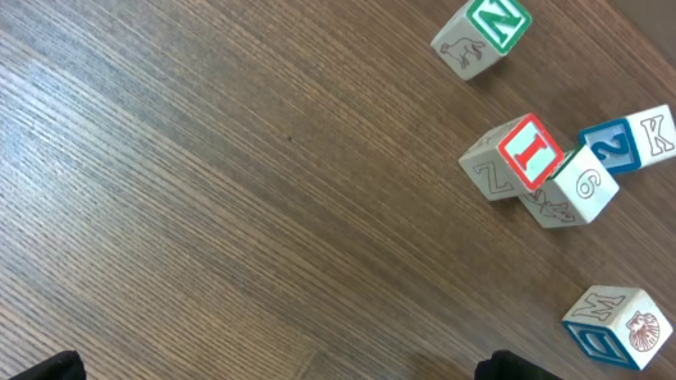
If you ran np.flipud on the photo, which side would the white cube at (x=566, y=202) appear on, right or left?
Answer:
right
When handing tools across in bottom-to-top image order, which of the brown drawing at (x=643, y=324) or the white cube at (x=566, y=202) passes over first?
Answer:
the brown drawing
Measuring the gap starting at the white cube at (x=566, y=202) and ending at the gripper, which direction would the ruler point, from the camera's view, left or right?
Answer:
left
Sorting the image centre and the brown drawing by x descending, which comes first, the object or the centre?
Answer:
the object
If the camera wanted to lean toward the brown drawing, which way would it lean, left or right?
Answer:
right
